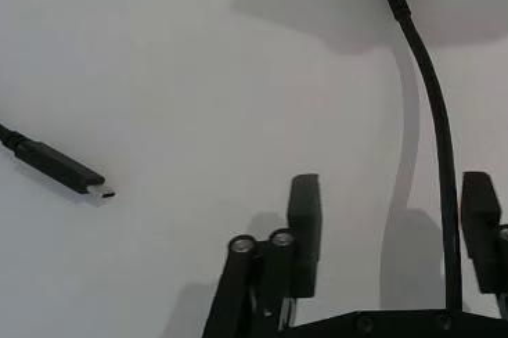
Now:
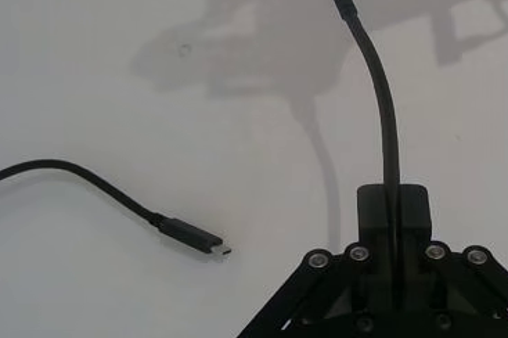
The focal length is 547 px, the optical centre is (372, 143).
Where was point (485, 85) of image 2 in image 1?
[490, 84]
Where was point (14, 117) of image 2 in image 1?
out of view
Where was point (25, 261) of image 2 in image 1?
out of view
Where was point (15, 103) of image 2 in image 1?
out of view
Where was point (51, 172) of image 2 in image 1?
out of view
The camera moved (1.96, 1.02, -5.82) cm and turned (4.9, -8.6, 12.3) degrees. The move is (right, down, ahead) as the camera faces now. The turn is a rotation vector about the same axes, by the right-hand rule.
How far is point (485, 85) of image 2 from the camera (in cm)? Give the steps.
Match in image 1: (490, 84)
Lens distortion: small
With the camera's turn undone = (490, 84) rotated by (-4.9, 8.6, -12.3) degrees = (567, 96)
Shift in x = 567 - 485 = 82 px
Pixels from centre = 567 - 372 = 195 px
Depth = (focal length * move right - pixels from centre * move ahead) / shift = (547 * 1.96 - 195 * (-5.82)) / 82 = (1072.12 - (-1134.9)) / 82 = 2207.02 / 82 = 26.9 cm
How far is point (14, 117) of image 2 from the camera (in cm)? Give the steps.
Match in image 1: out of view, so can't triangulate
Estimated depth ~ 28.0 cm
